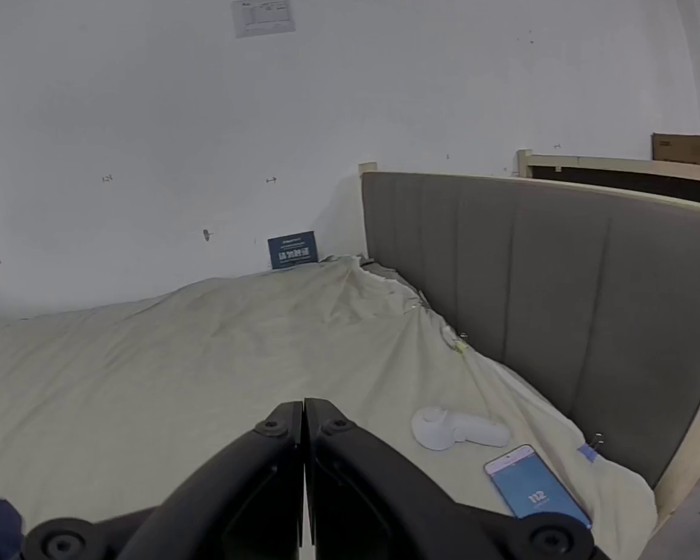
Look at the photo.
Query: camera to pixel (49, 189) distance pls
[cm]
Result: Estimated at 92.9 centimeters.
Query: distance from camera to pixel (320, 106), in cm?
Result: About 115.5 centimeters.
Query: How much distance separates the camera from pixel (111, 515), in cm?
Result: 31.1 centimeters.
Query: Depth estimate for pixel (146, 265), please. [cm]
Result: About 113.4 centimeters.
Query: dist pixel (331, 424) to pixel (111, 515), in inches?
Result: Approximately 18.5 inches.
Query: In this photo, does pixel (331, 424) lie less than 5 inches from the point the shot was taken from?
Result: yes
